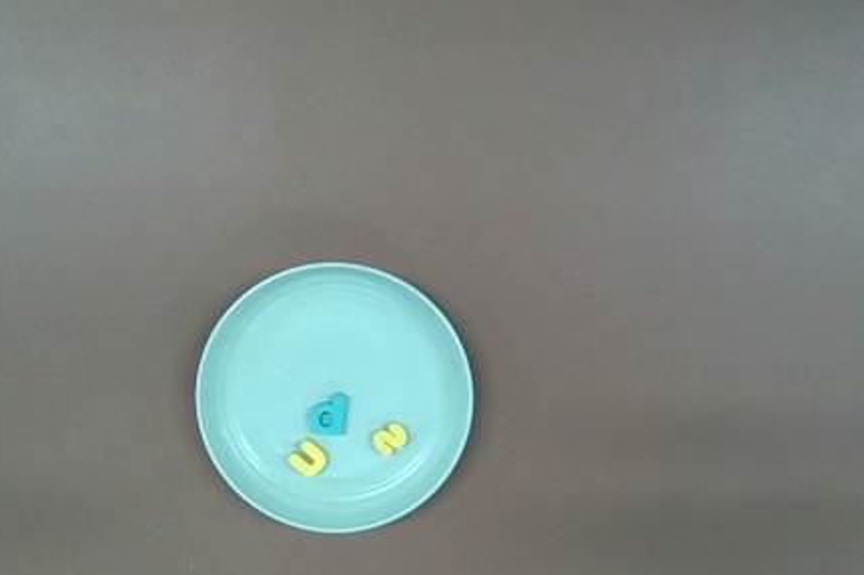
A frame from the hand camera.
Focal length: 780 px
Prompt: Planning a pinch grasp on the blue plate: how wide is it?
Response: 197 millimeters

